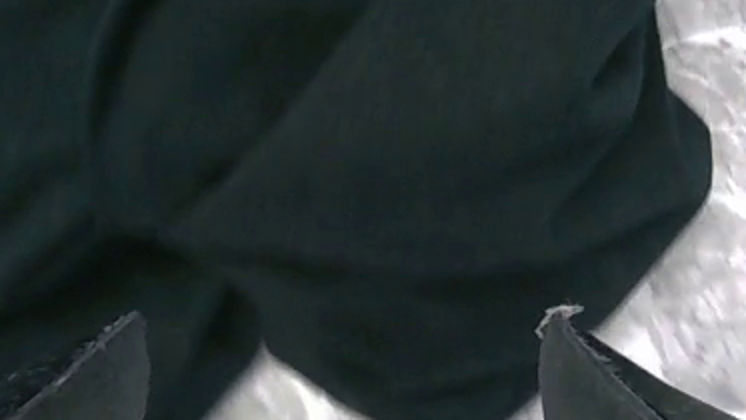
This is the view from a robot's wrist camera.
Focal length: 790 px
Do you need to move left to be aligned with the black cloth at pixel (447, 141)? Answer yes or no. No.
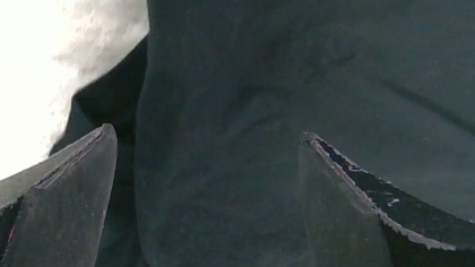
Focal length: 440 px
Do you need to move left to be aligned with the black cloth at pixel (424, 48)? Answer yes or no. No.
